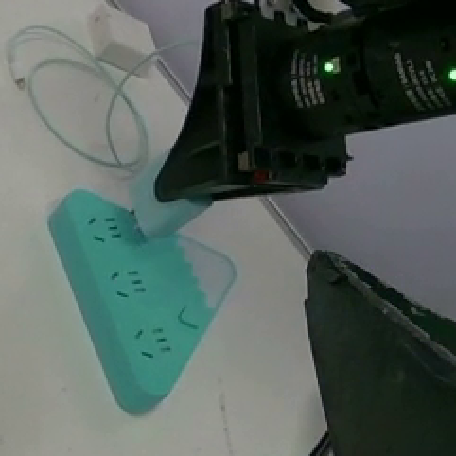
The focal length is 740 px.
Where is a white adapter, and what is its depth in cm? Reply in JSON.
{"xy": [122, 38], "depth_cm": 69.4}
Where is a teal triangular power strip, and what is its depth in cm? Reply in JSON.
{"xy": [152, 294], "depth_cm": 48.7}
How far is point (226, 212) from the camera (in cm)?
67.2
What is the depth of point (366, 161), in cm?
74.5
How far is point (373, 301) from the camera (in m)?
0.11
